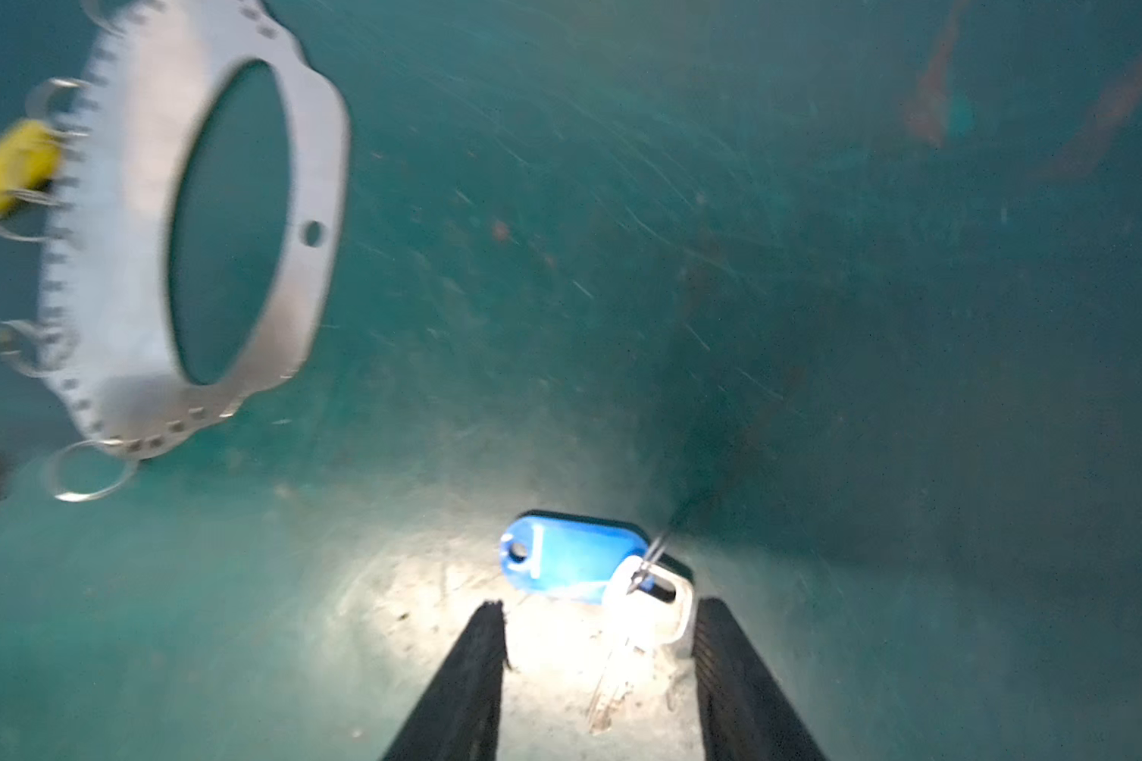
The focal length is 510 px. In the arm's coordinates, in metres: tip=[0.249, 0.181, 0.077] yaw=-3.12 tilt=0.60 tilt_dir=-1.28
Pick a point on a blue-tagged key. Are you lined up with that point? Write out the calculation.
Blue-tagged key: at (561, 554)
Spot straight below the gripper: (625, 531)
Error right in the picture ≈ -0.021 m
Error up in the picture ≈ -0.008 m
Picture right, in the arm's axes = (cos(yaw), sin(yaw)) = (cos(-3.12), sin(-3.12)) = (-1.000, -0.022)
Picture up, in the arm's axes = (-sin(yaw), cos(yaw)) = (0.022, -1.000)
Move = error right * picture right + error up * picture up = -0.021 * (-1.000, -0.022) + (-0.008) * (0.022, -1.000) = (0.021, 0.008) m
Goal = tip + move = (0.249, 0.181) + (0.021, 0.008) = (0.270, 0.189) m
Distance to move = sqrt(0.021^2 + 0.008^2) = 0.022 m
Lined up (within 0.02 m)? 0.022 >= 0.02, so no
